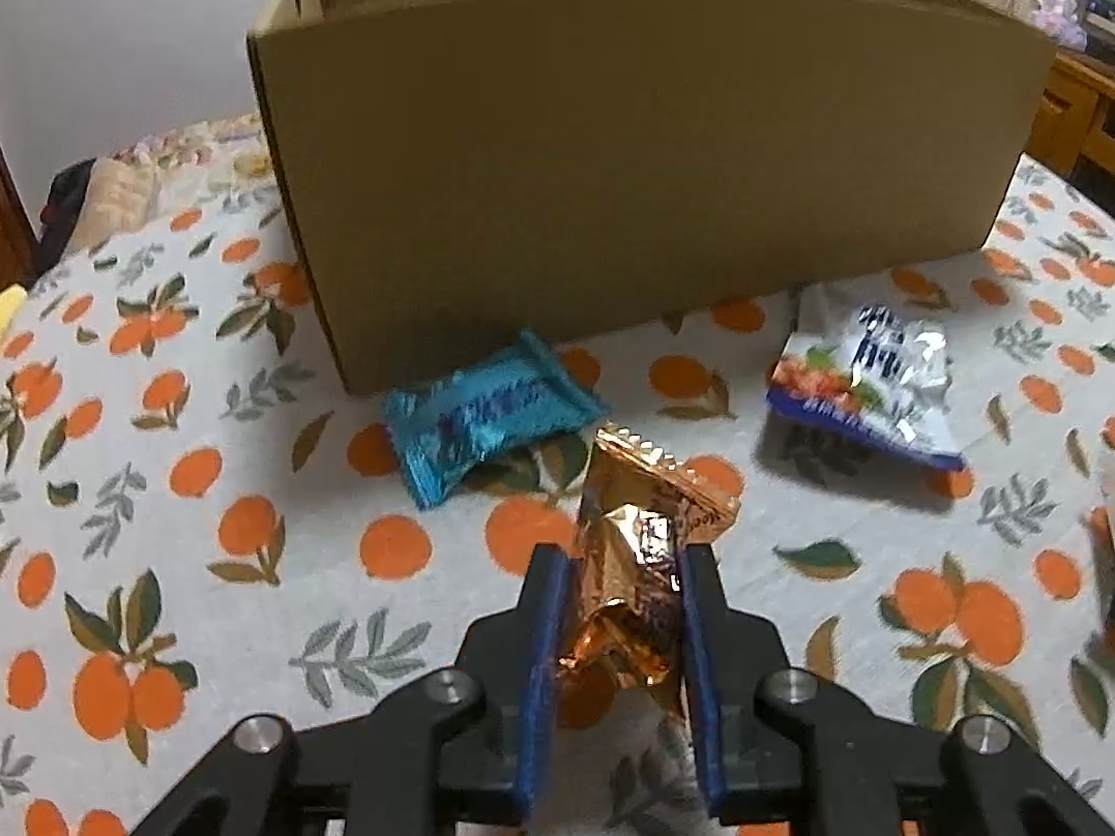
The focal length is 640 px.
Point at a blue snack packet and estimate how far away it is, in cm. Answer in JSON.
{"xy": [490, 417], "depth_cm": 17.5}
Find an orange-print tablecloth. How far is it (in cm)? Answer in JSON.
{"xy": [221, 541], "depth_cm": 15.6}
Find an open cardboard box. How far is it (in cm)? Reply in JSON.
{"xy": [635, 127], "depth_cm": 16.6}
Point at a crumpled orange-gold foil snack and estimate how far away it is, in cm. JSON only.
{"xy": [645, 500], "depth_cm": 12.7}
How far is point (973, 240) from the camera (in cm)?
27.9
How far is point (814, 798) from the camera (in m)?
0.061
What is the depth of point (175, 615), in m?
0.138
